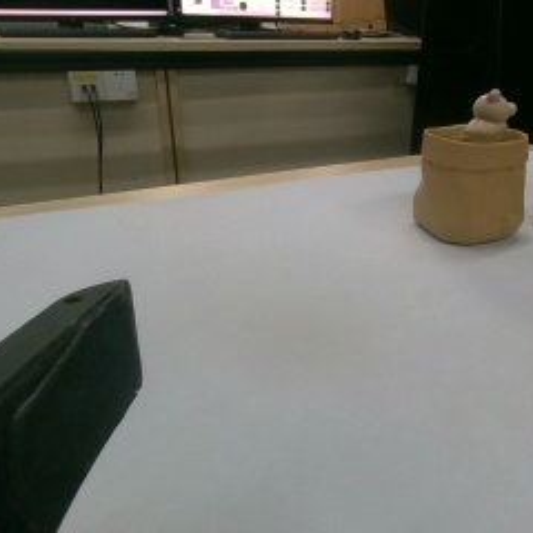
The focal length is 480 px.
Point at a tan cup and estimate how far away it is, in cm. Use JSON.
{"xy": [469, 194], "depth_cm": 34.4}
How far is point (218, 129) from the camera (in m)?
1.521
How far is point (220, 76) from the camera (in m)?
1.451
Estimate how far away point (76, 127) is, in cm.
132.7
